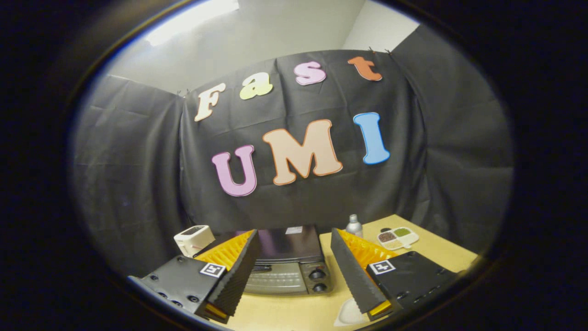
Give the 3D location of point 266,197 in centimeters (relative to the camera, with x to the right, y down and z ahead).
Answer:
(-16.4, 15.6, 76.6)

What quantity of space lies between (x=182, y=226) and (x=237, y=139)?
78.6 cm

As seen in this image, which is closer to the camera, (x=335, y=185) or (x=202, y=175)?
(x=335, y=185)

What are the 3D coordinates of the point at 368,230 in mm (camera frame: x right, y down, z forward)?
(344, 330, 624)

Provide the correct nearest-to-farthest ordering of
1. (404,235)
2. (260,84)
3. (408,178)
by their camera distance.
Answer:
(404,235) < (408,178) < (260,84)

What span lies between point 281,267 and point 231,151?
731 millimetres

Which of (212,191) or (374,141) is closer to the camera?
(374,141)

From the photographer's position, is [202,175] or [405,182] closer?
[405,182]

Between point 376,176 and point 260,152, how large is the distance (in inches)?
24.41

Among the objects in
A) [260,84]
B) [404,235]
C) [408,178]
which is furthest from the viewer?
[260,84]

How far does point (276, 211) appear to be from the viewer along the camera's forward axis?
0.76m

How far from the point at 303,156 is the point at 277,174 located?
0.17 metres

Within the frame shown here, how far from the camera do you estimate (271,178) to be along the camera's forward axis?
76.1cm

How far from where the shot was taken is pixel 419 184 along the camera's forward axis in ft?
2.24

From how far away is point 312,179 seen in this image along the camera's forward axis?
735mm

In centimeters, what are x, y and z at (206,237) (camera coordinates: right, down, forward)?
(-43.7, 36.6, 55.9)

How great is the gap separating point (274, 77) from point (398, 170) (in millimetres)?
967

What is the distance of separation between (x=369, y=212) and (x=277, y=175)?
1.754ft

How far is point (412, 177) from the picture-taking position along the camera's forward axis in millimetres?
680

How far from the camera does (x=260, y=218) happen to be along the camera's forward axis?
776mm

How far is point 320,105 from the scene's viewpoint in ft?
2.37

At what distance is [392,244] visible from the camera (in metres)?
0.43

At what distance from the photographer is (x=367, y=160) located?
27.51 inches
